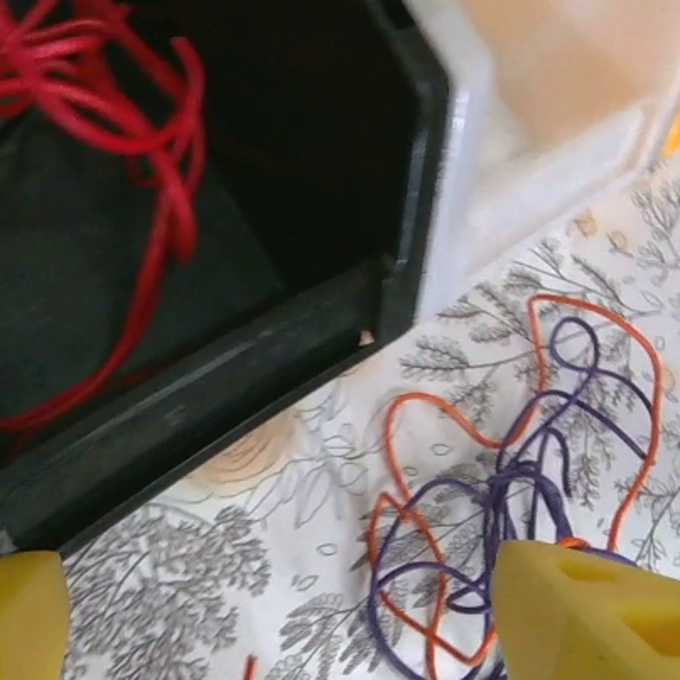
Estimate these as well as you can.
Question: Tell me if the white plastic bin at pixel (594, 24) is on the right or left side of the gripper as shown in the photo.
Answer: Right

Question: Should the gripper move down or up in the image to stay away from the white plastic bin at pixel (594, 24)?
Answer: Down

